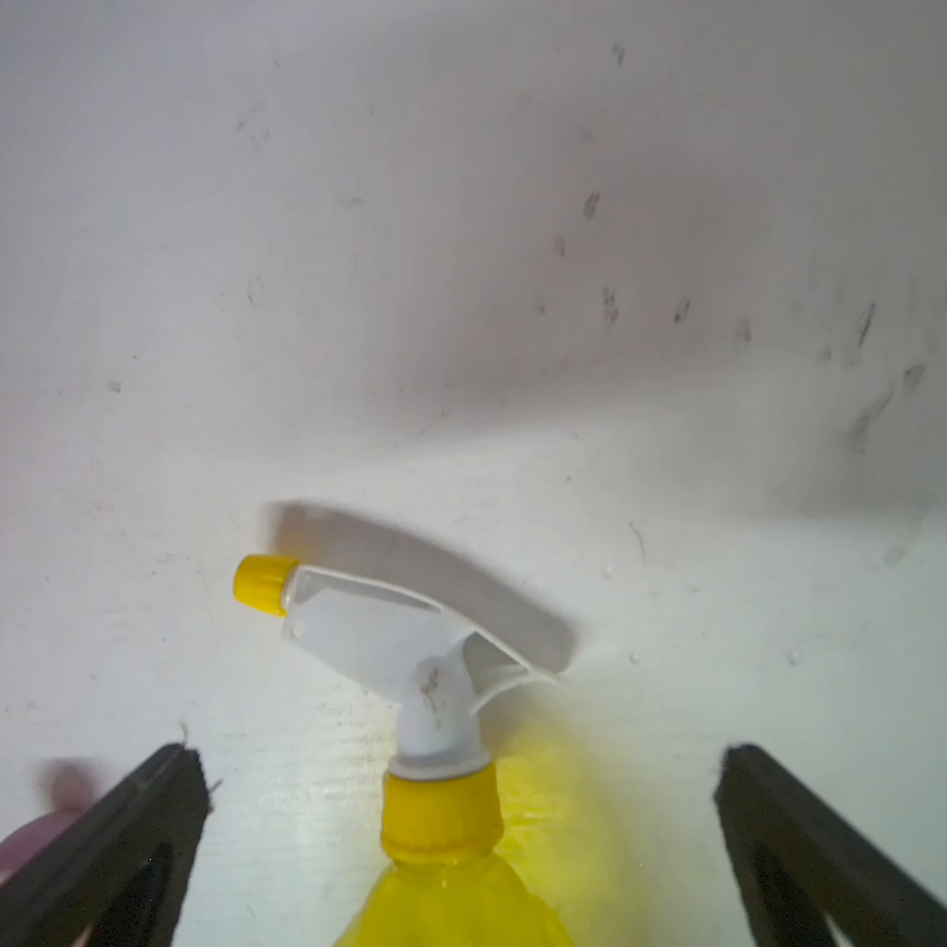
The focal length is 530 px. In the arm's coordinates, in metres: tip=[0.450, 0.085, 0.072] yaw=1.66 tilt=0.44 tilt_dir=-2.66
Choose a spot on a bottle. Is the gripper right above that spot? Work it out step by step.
Bottle: pixel (440, 818)
Spot straight below the gripper: (499, 647)
Error right in the image ~ -0.011 m
Error up in the image ~ -0.030 m
Image right, in the arm's axes = (cos(yaw), sin(yaw)) = (cos(1.66), sin(1.66)) = (-0.089, 0.996)
Image up, in the arm's axes = (-sin(yaw), cos(yaw)) = (-0.996, -0.089)
Move = error right * image right + error up * image up = -0.011 * (-0.089, 0.996) + (-0.030) * (-0.996, -0.089) = (0.031, -0.008) m
Goal = tip + move = (0.450, 0.085) + (0.031, -0.008) = (0.481, 0.077) m
Distance to move = sqrt(0.031**2 + (-0.008)**2) = 0.032 m
Lined up (within 0.02 m)? 0.032 >= 0.02, so no
